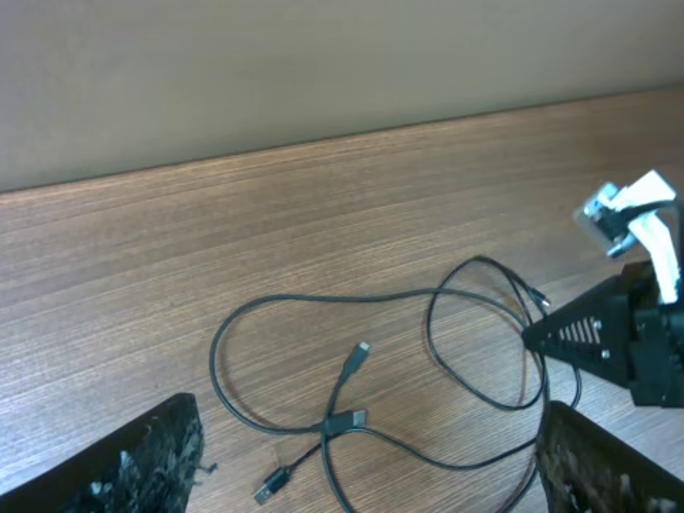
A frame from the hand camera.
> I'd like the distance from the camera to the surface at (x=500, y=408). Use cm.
41.9 centimeters
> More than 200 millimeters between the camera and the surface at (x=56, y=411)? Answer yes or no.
yes
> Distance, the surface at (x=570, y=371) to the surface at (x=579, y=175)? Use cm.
26.4 centimeters
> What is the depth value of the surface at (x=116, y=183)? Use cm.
45.0 centimeters
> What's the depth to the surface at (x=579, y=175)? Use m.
0.574 meters
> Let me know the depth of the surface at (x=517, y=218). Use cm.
52.3 centimeters
